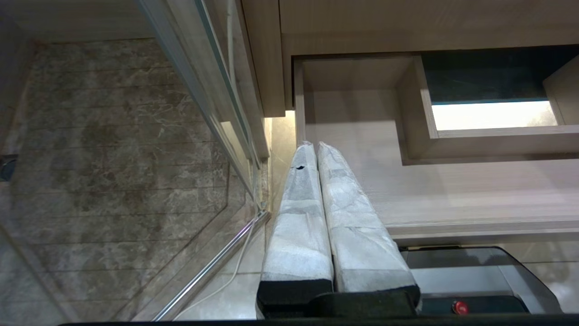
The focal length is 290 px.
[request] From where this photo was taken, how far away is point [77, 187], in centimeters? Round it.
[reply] 58 cm
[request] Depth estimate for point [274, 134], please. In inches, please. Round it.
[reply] 25 in
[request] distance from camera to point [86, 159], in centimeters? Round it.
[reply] 60 cm
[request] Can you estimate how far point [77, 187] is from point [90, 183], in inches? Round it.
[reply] 1 in
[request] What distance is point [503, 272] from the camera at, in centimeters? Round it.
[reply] 39 cm
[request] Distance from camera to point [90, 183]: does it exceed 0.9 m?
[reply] no
